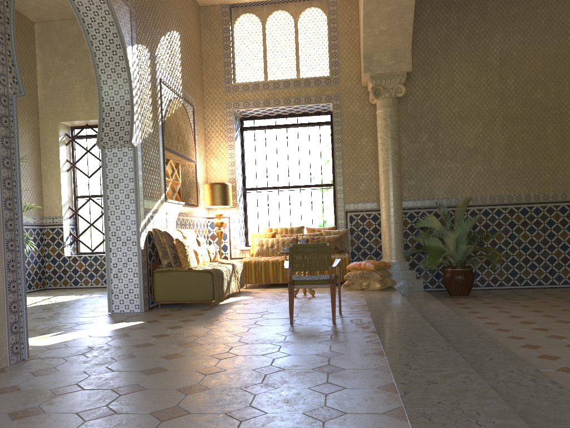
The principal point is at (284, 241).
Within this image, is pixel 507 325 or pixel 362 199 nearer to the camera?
pixel 507 325

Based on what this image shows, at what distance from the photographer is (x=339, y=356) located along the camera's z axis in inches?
211

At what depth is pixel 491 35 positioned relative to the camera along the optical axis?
1324 cm

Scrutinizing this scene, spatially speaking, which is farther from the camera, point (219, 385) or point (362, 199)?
point (362, 199)

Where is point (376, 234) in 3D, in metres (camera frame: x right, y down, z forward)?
(2.54, -0.18, 13.68)

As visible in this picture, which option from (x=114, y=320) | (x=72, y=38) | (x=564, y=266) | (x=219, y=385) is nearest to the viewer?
(x=219, y=385)

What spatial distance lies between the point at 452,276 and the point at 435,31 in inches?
264

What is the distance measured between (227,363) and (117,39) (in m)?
6.53

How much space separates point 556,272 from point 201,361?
37.0 ft

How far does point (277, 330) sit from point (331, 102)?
8.62m

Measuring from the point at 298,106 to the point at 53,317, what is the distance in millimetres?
8556

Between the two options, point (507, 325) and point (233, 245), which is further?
point (233, 245)

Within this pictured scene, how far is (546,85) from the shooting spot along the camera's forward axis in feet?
43.0

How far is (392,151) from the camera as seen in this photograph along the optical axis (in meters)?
12.7

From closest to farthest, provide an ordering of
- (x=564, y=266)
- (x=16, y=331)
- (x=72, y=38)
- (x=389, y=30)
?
1. (x=16, y=331)
2. (x=389, y=30)
3. (x=564, y=266)
4. (x=72, y=38)

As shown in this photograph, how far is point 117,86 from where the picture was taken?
30.1 ft

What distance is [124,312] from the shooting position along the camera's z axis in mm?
9331

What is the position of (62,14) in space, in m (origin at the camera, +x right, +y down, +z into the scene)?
(-6.46, -6.56, 14.27)

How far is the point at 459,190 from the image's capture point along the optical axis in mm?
13399

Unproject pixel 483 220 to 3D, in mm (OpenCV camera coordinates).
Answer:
(5376, -573, 13353)

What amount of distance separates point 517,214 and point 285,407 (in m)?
11.4

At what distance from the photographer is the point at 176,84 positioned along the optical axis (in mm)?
11743

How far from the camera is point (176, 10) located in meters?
12.0
